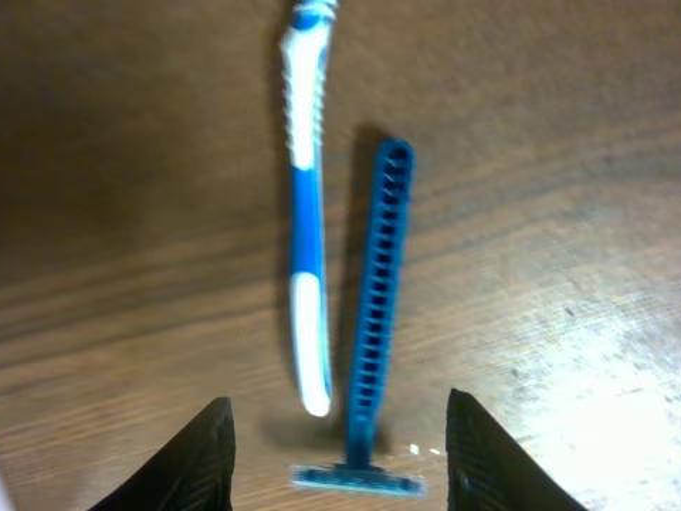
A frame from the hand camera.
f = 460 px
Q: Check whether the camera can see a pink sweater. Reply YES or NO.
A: NO
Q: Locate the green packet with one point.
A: The camera can't see the green packet from here.
